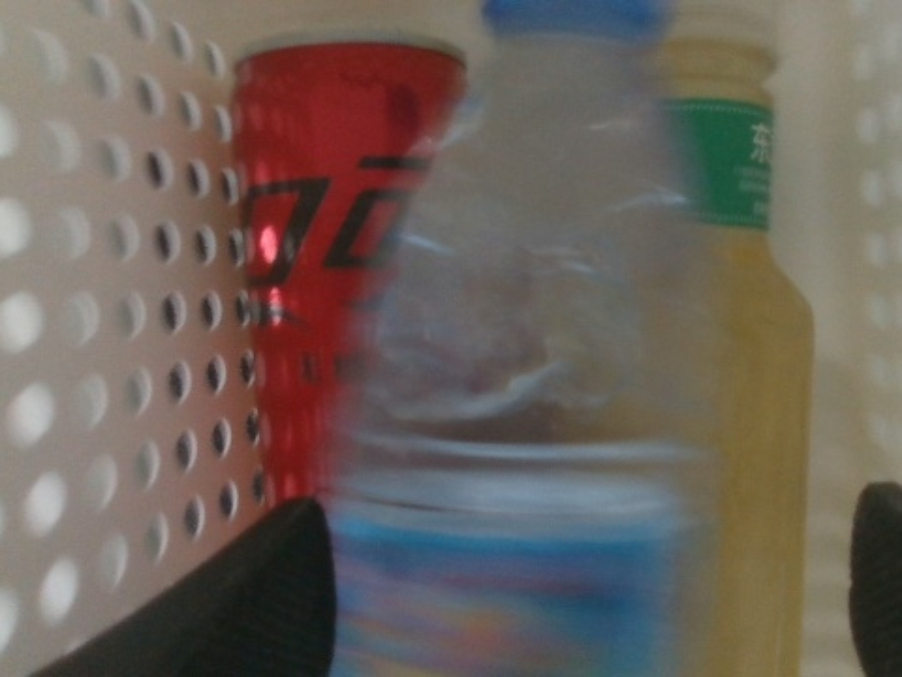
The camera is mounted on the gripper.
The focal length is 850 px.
Find the distance between the red soda can at (327, 226) and the camera. Answer in millimetres. Answer in JSON.
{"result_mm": 203}

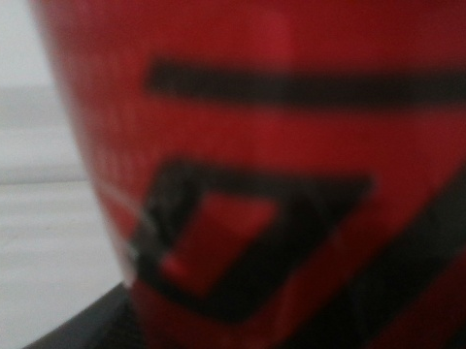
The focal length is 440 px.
Find the distance between the red soda can and the camera. Answer in millimetres. Answer in JSON.
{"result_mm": 164}

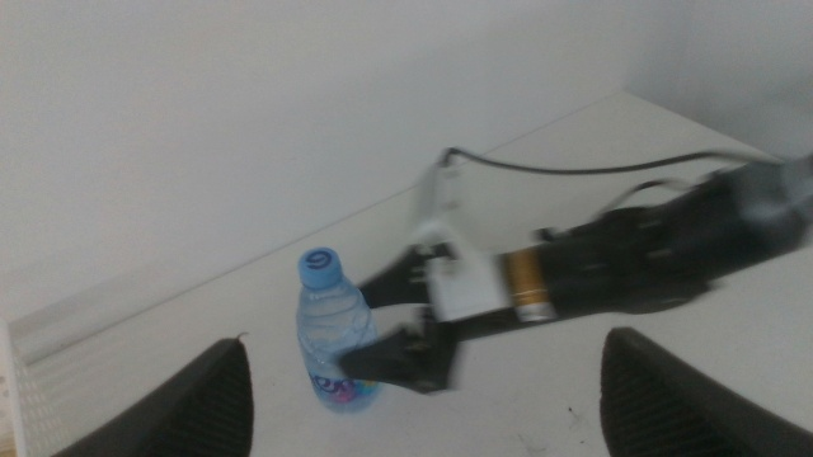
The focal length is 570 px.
Find the distance between the bottle and the camera. Answer in millimetres. Answer in JSON.
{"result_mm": 434}

